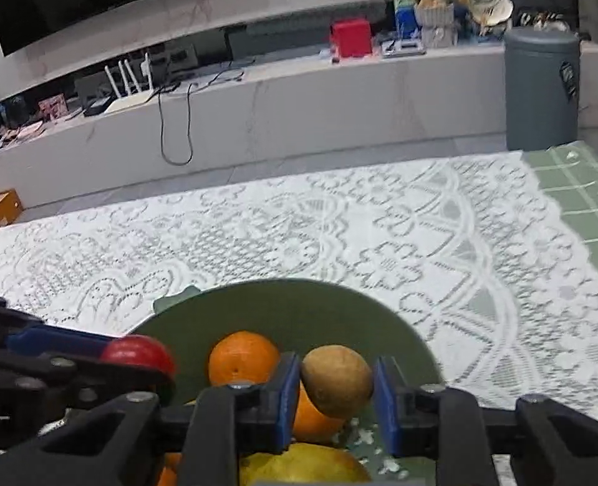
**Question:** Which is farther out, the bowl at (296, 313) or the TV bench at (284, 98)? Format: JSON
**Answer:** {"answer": "TV bench"}

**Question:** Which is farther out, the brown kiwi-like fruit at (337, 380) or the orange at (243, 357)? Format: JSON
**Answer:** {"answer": "orange"}

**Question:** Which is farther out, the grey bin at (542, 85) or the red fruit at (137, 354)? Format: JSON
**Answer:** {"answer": "grey bin"}

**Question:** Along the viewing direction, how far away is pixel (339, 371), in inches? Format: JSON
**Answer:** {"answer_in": 5.6}

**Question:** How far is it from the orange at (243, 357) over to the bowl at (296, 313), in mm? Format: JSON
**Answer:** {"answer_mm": 42}

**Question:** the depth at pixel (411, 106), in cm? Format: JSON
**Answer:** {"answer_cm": 151.9}

